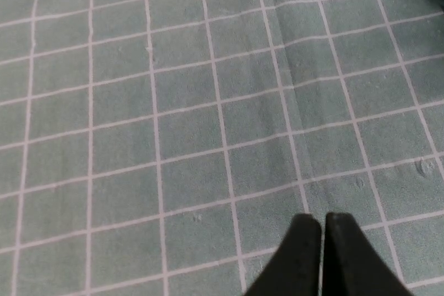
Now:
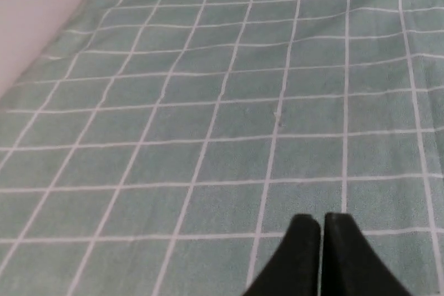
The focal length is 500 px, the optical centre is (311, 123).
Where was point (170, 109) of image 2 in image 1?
[46, 58]
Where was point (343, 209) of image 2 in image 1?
[223, 129]
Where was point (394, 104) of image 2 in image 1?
[249, 26]
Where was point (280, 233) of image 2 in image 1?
[176, 158]
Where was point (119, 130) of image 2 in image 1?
[4, 88]
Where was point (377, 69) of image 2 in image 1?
out of view
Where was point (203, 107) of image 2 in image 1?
[77, 51]
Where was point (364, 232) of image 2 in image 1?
[240, 144]
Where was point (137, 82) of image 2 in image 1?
[3, 32]
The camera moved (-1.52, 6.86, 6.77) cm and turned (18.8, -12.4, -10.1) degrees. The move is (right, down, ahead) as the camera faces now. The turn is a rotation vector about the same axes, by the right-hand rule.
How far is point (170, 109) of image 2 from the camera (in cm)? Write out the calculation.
In image 1: (46, 58)
Lens distortion: small
Without the rotation = (46, 58) rotated by (-18.8, 12.4, 10.1) degrees = (173, 189)
Disparity in y = 189 - 109 = 80 px
Pixels from centre = 189 - 123 = 66 px
Depth = (focal length × move down - pixels from centre × move ahead) / disparity = (500 × 6.86 - 66 × 6.77) / 80 = (3430 - 446.82) / 80 = 2983.18 / 80 = 37.3 cm
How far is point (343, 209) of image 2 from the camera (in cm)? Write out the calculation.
In image 1: (223, 129)
Lens distortion: small
Without the rotation = (223, 129) rotated by (-18.8, 12.4, 10.1) degrees = (316, 291)
Disparity in y = 291 - 209 = 82 px
Pixels from centre = 291 - 123 = 168 px
Depth = (focal length × move down - pixels from centre × move ahead) / disparity = (500 × 6.86 - 168 × 6.77) / 82 = (3430 - 1137.36) / 82 = 2292.64 / 82 = 28.0 cm
